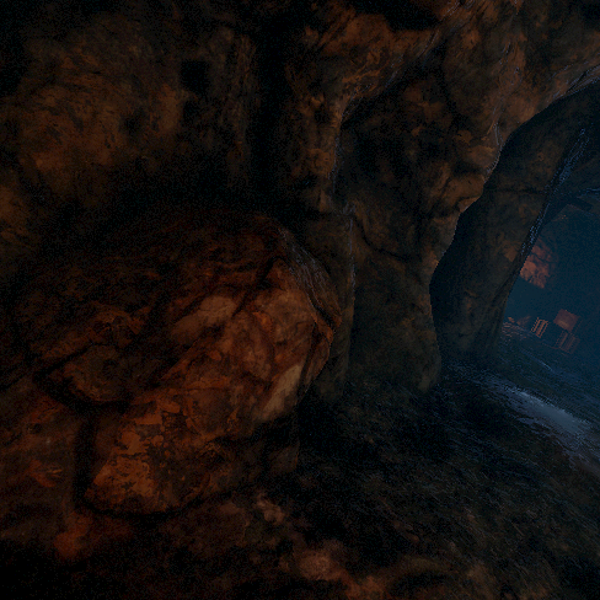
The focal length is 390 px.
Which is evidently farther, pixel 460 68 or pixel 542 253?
pixel 542 253

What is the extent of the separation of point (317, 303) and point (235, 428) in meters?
0.88

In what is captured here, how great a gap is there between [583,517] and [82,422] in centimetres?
390

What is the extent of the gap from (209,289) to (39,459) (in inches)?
38.3

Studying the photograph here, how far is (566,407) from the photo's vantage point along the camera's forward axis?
6.05 meters

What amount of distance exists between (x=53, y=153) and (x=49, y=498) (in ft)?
6.16

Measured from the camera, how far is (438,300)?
6768 mm

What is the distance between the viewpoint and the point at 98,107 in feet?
8.50

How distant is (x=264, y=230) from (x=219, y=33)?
1873 millimetres

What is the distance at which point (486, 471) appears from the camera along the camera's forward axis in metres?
3.42

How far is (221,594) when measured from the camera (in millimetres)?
1689

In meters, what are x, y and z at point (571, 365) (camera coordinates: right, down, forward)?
(7.85, 1.88, 11.08)

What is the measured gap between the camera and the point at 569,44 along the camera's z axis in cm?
405

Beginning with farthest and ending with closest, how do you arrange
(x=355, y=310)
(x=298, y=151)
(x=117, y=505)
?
1. (x=355, y=310)
2. (x=298, y=151)
3. (x=117, y=505)

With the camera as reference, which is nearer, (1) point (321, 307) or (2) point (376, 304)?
(1) point (321, 307)

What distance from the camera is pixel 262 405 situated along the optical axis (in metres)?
2.15

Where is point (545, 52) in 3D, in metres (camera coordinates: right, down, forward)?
(2.79, -2.82, 4.23)

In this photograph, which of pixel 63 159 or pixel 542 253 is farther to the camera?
pixel 542 253

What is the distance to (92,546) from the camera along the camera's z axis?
66.0 inches

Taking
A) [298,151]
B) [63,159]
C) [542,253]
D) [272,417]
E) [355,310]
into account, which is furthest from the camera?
[542,253]

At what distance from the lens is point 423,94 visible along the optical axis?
381 centimetres

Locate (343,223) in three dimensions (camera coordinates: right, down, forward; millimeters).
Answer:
(423, -737, 3696)

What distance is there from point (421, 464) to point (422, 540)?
0.95 m
